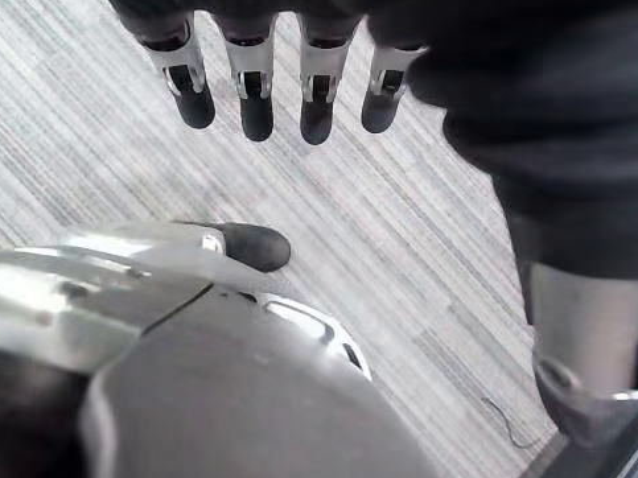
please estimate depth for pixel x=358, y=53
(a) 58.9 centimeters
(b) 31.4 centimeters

a

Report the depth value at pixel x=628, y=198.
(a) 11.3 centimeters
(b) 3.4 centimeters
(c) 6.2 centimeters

c

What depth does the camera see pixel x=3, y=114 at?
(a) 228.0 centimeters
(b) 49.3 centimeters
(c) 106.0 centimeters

b

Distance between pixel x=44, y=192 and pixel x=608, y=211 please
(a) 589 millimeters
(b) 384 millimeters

a

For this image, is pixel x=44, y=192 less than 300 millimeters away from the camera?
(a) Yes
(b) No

b

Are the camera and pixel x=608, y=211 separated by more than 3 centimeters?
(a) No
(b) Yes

b

